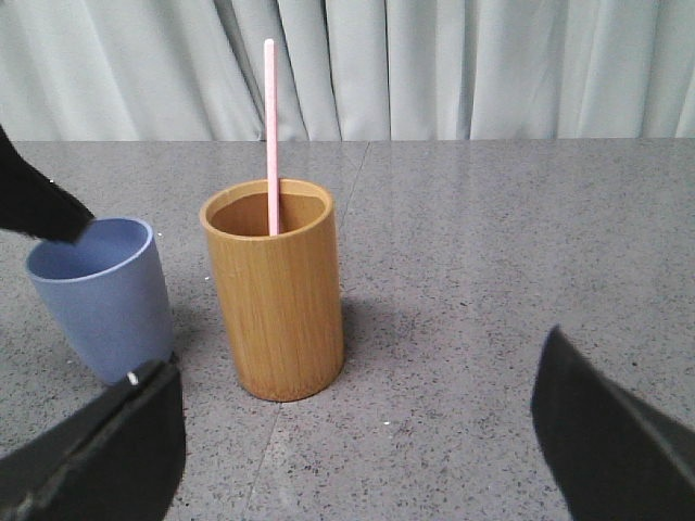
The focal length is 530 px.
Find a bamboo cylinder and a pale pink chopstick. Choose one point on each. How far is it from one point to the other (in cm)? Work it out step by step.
Bamboo cylinder: pixel (278, 287), depth ~ 30.9 cm
Pale pink chopstick: pixel (268, 48), depth ~ 33.8 cm
Offset in the image plane ~ 14.9 cm
Depth offset = 33.8 - 30.9 = 2.9 cm
Straight-line distance = sqrt(offset in the image plane**2 + depth offset**2) = sqrt(14.9**2 + 2.9**2) = 15.2 cm
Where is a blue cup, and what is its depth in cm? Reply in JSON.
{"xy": [102, 287], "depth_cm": 32.6}
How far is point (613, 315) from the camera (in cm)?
41.4
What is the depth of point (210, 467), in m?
0.33
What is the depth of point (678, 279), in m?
0.44
